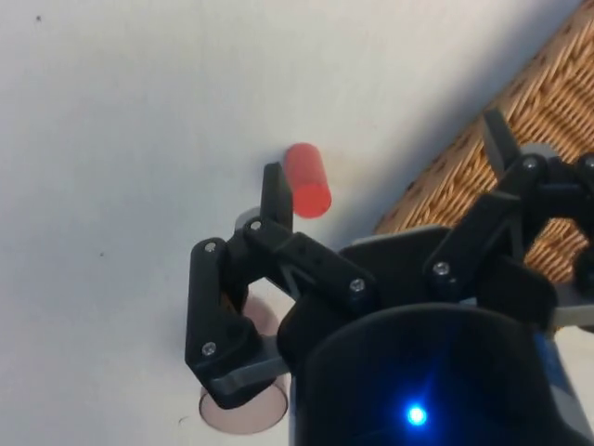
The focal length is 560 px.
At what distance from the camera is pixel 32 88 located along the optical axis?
0.383m

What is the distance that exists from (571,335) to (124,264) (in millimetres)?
430

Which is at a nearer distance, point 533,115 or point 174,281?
point 533,115

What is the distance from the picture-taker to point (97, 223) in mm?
448

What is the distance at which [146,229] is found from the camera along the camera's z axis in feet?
1.491

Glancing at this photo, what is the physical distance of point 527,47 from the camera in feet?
1.295

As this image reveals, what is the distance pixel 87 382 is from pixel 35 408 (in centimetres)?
6.6

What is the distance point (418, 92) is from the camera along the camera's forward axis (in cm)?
40.7

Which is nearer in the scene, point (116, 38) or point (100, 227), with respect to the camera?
point (116, 38)

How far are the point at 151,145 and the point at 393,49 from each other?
18.4 cm

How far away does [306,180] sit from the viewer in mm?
377

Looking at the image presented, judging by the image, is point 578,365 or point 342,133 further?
point 578,365

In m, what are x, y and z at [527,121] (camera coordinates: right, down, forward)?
(0.166, -0.081, 0.413)

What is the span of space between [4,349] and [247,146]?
302mm

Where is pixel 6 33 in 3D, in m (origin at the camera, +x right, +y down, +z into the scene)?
(-0.186, -0.126, 0.361)

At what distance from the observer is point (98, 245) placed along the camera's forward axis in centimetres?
46.0

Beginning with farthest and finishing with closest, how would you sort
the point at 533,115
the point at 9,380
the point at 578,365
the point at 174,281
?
the point at 578,365 > the point at 9,380 > the point at 174,281 > the point at 533,115

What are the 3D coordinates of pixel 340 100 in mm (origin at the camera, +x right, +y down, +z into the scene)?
(30, -95, 406)

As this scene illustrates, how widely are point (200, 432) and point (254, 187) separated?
12.19 inches

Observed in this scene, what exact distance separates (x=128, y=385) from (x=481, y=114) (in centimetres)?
40.8

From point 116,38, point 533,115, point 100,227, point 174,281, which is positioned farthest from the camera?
point 174,281

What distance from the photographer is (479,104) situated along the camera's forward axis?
0.416 m

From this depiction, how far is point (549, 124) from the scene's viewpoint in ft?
1.367
